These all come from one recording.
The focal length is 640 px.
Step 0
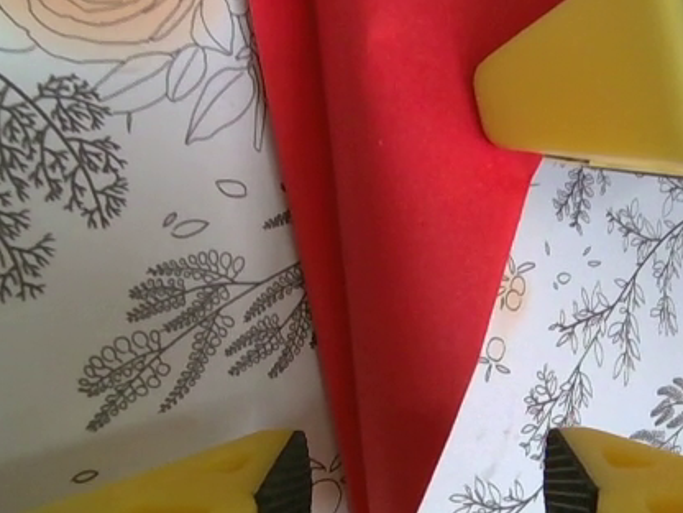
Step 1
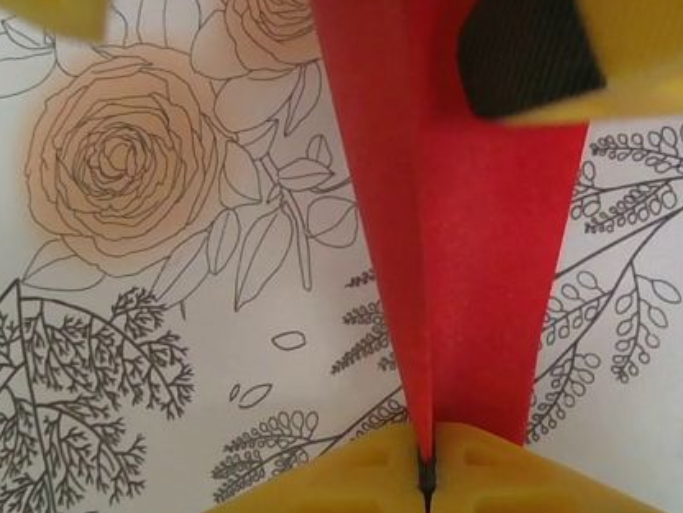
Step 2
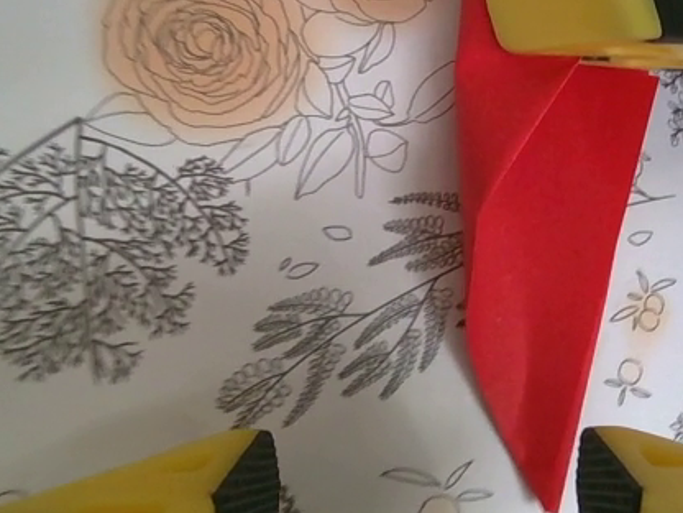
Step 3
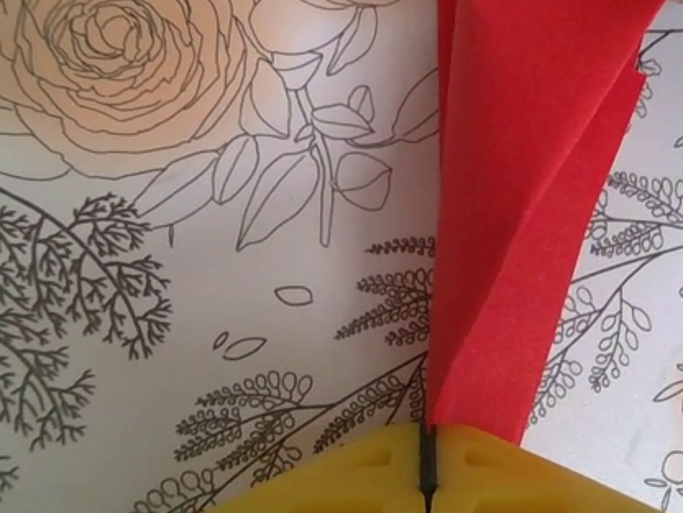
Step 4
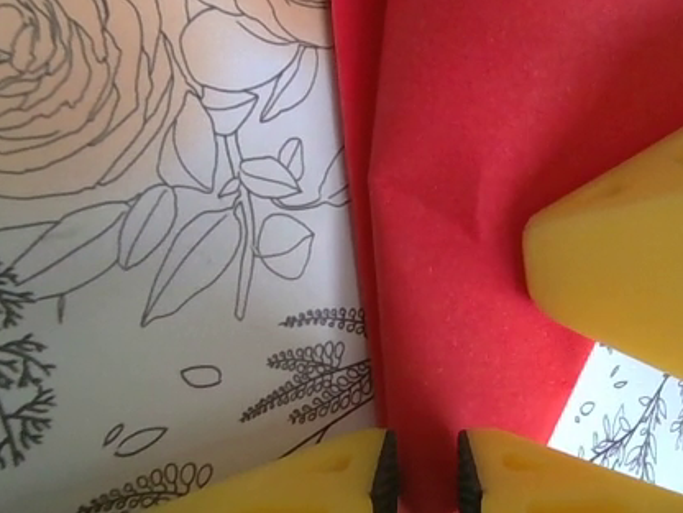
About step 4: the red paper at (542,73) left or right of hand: right
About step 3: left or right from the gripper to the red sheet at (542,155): right
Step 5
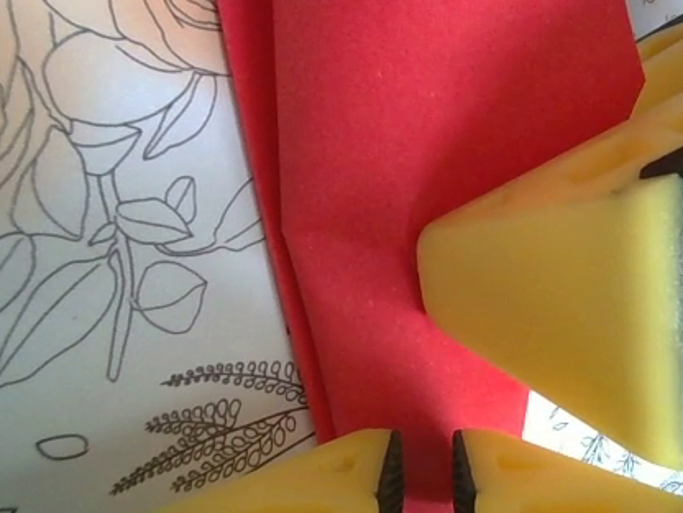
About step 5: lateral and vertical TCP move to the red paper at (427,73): 0.0 centimeters to the left / 5.3 centimeters up
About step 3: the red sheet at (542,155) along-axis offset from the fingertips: 0.7 centimeters
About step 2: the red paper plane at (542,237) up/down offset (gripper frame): 0.8 centimeters up
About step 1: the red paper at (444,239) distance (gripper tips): 3.2 centimeters
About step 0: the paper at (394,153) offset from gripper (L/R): 0.6 centimeters to the left
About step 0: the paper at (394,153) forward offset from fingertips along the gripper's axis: 3.6 centimeters
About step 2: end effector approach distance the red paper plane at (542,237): 5.4 centimeters
